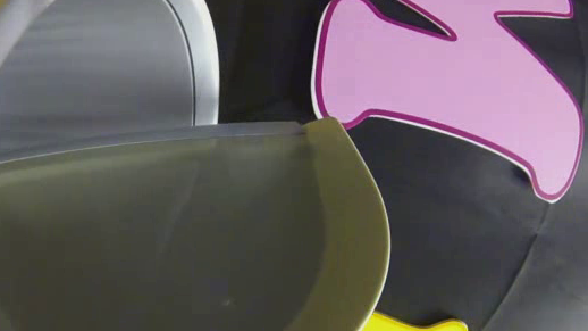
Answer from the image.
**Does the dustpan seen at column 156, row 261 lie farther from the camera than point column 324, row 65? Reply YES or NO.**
NO

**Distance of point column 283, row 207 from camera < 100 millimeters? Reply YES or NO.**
NO

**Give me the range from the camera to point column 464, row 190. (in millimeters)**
304 millimeters

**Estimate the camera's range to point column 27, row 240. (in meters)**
0.125 meters

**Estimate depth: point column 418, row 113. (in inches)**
12.0 inches

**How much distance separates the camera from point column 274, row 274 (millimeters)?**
150 millimeters

